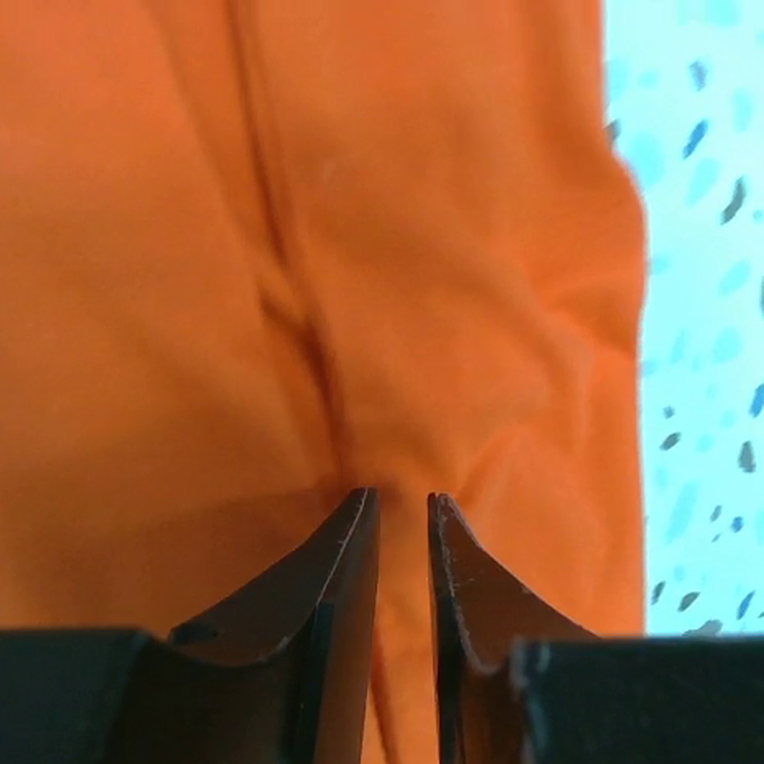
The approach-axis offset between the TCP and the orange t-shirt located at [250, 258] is 0.03 m.
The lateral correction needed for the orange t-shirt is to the left.
